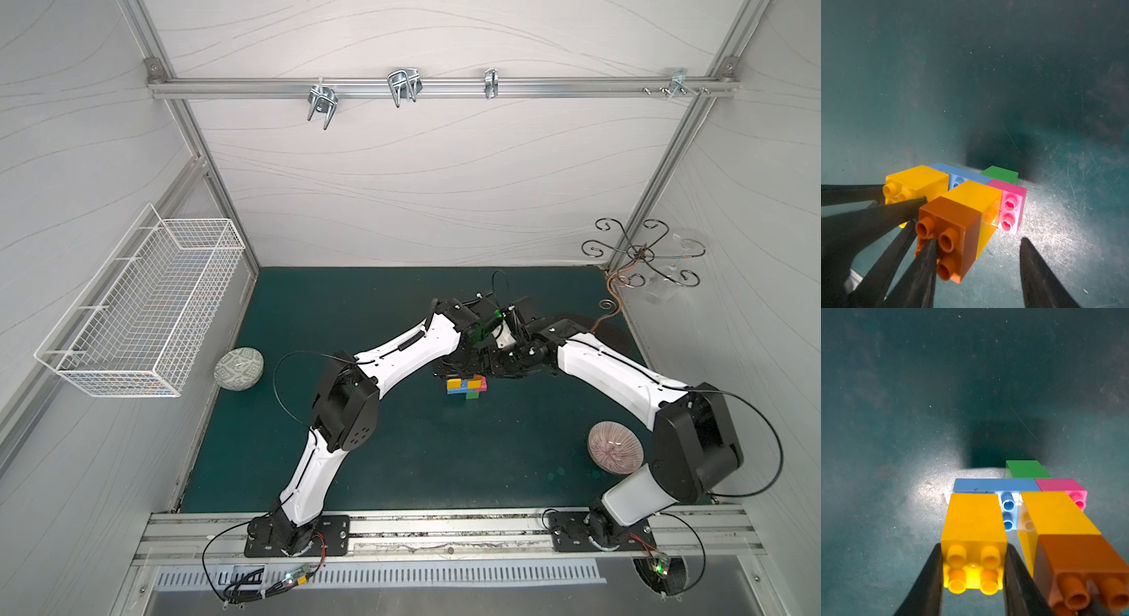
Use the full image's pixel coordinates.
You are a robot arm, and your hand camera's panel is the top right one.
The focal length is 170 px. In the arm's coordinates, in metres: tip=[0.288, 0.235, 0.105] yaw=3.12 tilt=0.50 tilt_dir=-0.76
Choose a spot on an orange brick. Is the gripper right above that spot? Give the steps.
Orange brick: pixel (950, 226)
Going straight down, the gripper lands at: (974, 250)
Gap right in the picture ≈ -0.007 m
Gap up in the picture ≈ 0.019 m
Picture right, in the arm's axes = (cos(yaw), sin(yaw)) = (cos(3.12), sin(3.12)) = (-1.000, 0.022)
Picture up, in the arm's axes = (-sin(yaw), cos(yaw)) = (-0.022, -1.000)
Move = gap right × picture right + gap up × picture up = -0.007 × (-1.000, 0.022) + 0.019 × (-0.022, -1.000) = (0.007, -0.019) m
New position = tip + move = (0.288, 0.235) + (0.007, -0.019) = (0.295, 0.216) m
Length of the move = √(0.007² + (-0.019)²) = 0.02025 m
Lined up (within 0.02 m)? 0.02025 ≥ 0.02, so no
